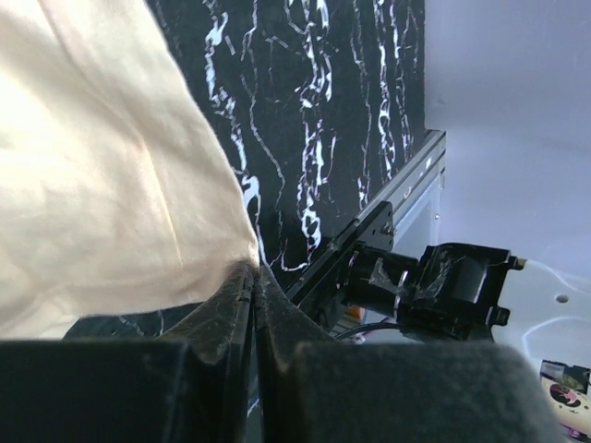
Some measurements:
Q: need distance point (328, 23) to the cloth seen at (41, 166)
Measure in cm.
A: Somewhere around 24.3cm.
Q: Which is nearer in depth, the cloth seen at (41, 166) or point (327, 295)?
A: The cloth seen at (41, 166), it seems.
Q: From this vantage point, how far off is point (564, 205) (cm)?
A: Around 54.6cm.
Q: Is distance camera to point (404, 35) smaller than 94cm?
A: Yes.
